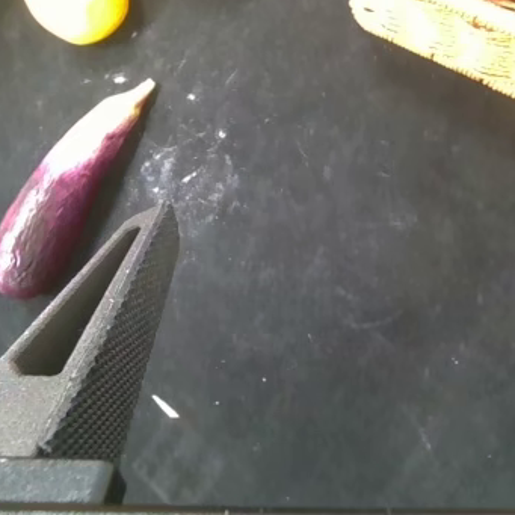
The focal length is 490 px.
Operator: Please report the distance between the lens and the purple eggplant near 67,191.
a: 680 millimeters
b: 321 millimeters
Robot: b
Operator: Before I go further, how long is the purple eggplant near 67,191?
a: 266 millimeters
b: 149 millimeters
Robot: b
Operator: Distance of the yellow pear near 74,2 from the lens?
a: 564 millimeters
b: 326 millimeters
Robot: b
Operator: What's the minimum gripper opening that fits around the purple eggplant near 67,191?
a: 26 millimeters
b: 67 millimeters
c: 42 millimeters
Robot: c
